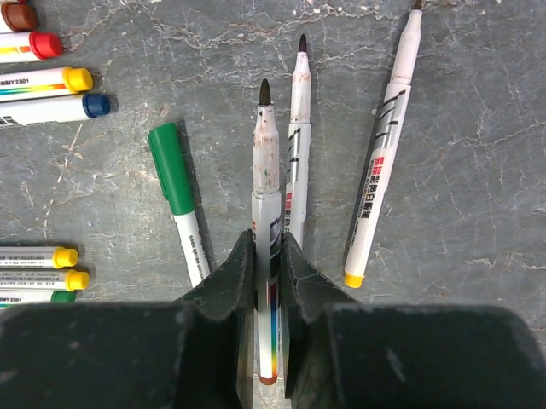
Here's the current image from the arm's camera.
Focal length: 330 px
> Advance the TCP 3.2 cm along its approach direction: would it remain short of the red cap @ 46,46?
Yes
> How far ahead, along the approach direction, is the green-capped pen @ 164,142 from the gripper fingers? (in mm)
~32 mm
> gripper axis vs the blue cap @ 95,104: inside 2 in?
No
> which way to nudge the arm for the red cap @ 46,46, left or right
Left
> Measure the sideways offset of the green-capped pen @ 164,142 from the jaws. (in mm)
46 mm left
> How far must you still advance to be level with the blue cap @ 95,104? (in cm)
~4.2 cm
